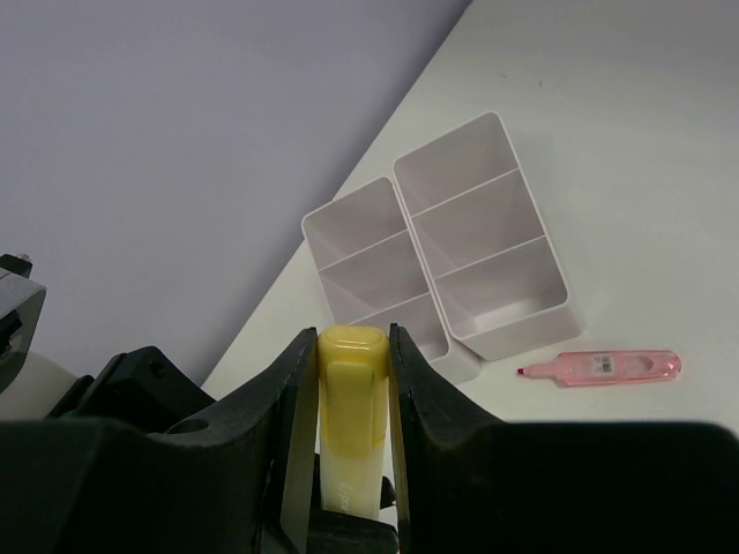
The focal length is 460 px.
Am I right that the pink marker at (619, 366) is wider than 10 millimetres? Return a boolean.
True
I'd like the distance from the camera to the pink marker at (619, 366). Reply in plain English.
Its depth is about 340 millimetres.
